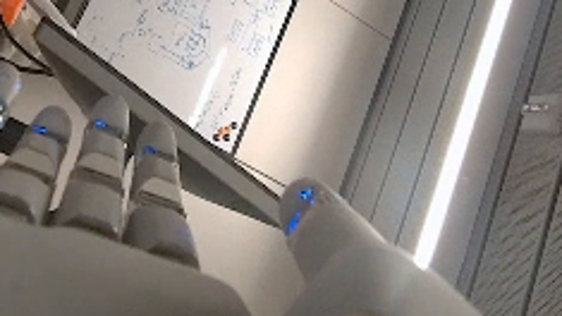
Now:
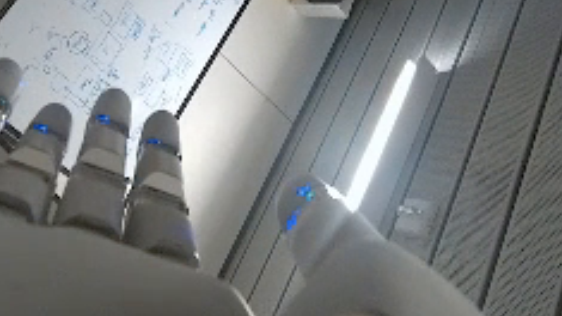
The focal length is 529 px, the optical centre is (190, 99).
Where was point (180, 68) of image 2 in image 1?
[268, 6]
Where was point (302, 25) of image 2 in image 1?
out of view
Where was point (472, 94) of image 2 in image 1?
out of view
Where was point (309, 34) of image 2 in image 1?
out of view
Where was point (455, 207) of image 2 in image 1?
out of view
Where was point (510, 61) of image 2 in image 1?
out of view
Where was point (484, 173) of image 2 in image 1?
out of view
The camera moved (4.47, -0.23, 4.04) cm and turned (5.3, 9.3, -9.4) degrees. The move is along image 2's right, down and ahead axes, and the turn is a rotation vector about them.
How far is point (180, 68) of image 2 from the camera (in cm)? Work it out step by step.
Same point in image 1: (268, 6)
Lens distortion: small, but non-square pixels can throw off triangulation
Estimated depth ≈ 217.5 cm
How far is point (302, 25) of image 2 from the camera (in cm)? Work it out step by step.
Same point in image 1: out of view, so can't triangulate
Estimated depth ≈ 274.2 cm
